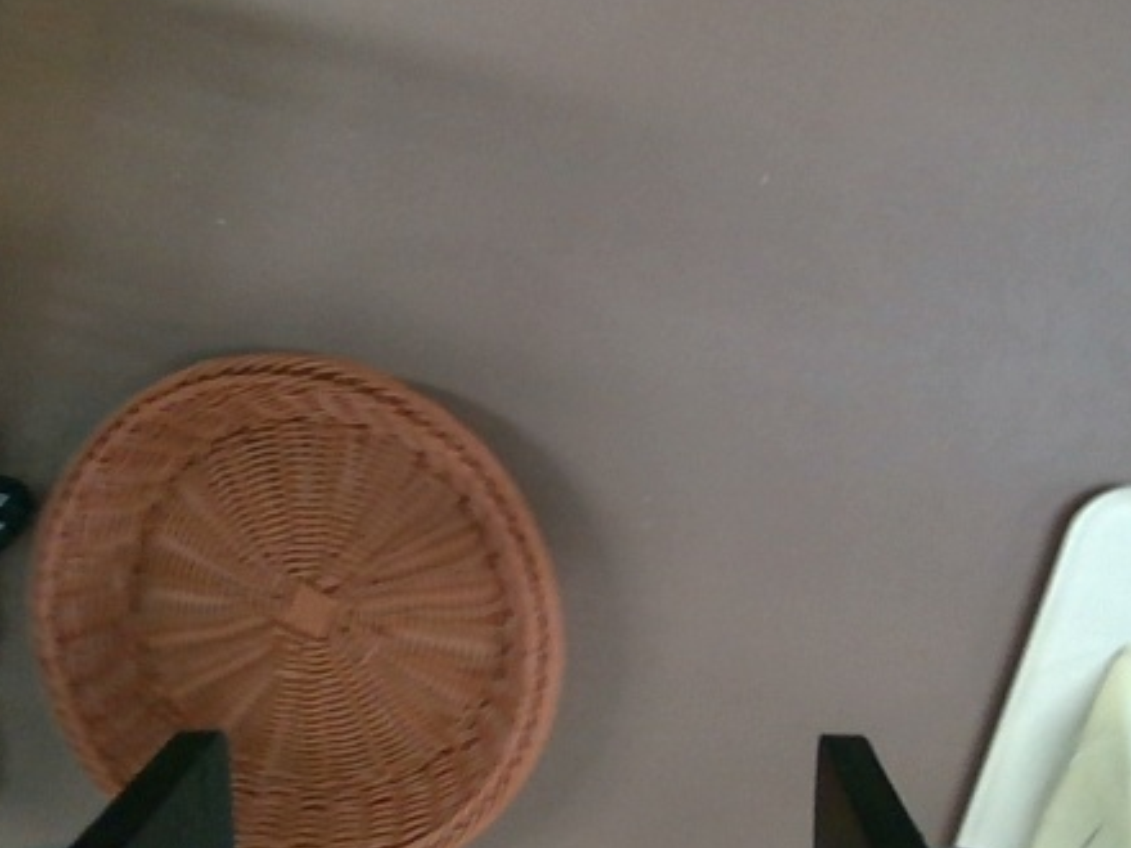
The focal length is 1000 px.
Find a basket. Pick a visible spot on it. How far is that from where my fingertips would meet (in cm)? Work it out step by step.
Where the fingertips would meet: at (531, 744), depth ~ 16.3 cm
Basket: at (286, 558), depth ~ 56.0 cm
Ahead = object depth - fingertip depth = 56.0 - 16.3 = 39.7 cm
Right of the fingertips ~ -16.7 cm
Down from the fingertips ~ 2.3 cm
Straight-line distance = sqrt(ahead**2 + right**2 + down**2) = sqrt(39.7**2 + (-16.7)**2 + 2.3**2) = 43.1 cm
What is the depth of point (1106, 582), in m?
0.53
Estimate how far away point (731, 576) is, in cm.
55.4
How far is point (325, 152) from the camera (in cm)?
54.9
